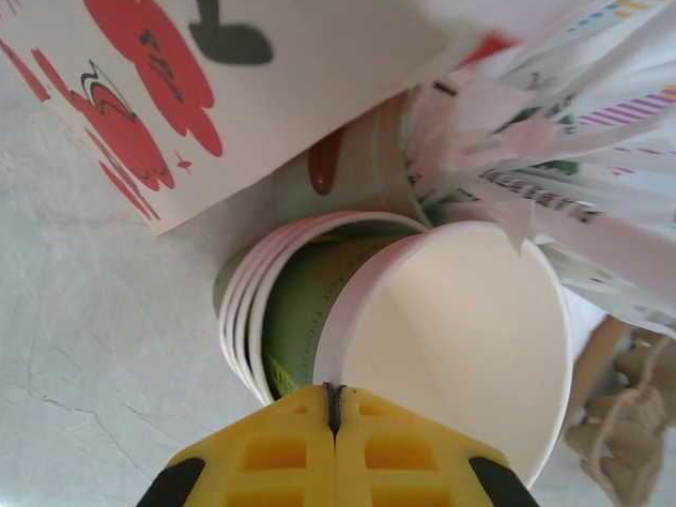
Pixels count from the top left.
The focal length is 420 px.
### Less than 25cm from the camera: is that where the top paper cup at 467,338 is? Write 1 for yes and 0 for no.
1

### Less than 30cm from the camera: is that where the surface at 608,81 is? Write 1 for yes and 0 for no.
1

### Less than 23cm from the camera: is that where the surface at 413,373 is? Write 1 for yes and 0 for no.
1

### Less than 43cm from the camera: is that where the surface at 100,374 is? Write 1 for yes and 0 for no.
1

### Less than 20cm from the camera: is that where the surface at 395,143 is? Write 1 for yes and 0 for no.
1

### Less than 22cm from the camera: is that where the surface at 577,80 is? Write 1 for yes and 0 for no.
1

